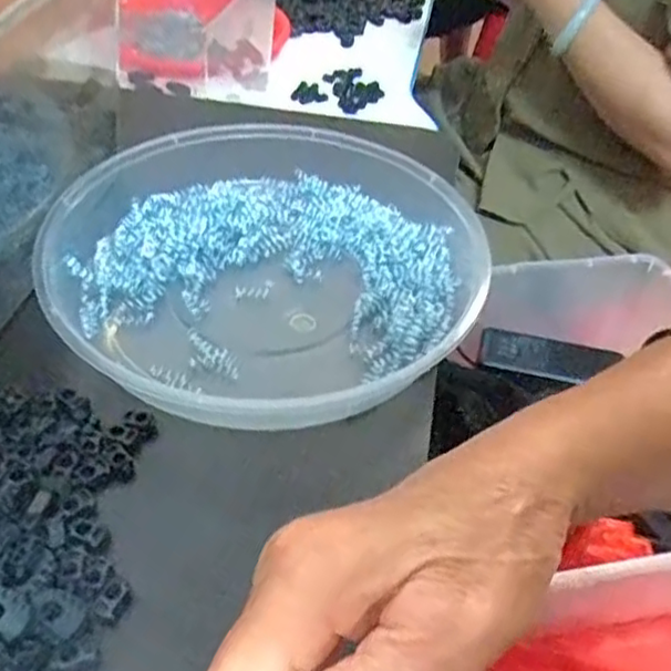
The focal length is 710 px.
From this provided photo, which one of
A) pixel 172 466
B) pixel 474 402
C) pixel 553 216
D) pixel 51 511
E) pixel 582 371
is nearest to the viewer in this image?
pixel 51 511

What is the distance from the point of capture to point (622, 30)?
0.65 m

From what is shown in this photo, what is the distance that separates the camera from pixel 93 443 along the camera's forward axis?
0.32 metres

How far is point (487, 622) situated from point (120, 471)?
0.636 feet

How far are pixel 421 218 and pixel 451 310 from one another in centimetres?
8.7

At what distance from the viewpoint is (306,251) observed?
1.376 feet

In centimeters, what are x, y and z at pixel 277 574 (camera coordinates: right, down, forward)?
(-1.4, 5.8, 17.1)

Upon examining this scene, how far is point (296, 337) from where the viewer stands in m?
0.38

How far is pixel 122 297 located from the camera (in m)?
0.38

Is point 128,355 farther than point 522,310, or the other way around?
point 522,310

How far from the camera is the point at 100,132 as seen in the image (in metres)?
0.43

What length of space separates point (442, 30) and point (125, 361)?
153.1 centimetres

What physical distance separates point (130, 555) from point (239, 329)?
13.1cm

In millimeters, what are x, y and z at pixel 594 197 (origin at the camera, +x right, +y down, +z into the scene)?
(290, -155, 793)

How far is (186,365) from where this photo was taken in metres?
0.35

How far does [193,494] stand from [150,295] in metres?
0.12

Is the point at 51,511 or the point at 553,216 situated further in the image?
the point at 553,216

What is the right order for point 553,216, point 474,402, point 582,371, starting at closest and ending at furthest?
point 474,402 < point 582,371 < point 553,216

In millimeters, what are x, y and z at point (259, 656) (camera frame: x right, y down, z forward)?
(-18, 76, 167)

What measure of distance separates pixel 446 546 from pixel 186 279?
26.0cm

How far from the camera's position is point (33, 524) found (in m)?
0.28

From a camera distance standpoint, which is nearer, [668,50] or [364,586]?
[364,586]

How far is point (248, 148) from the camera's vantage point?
470 millimetres
